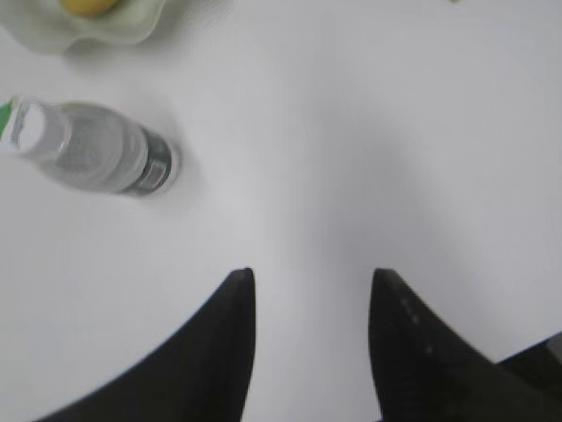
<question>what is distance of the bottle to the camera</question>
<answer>10.8 inches</answer>
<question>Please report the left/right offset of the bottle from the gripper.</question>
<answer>left 5.2 inches</answer>
